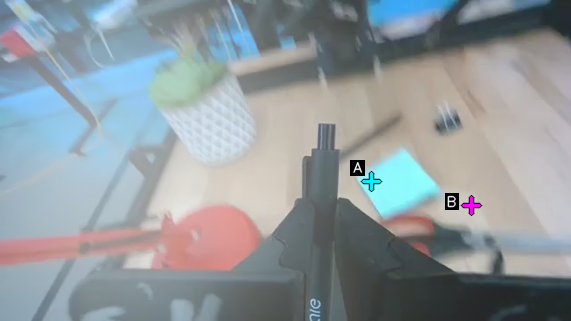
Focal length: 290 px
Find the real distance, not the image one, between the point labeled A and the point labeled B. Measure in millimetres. 118 millimetres
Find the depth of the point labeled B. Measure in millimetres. 333 millimetres
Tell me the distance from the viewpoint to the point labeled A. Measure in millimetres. 388 millimetres
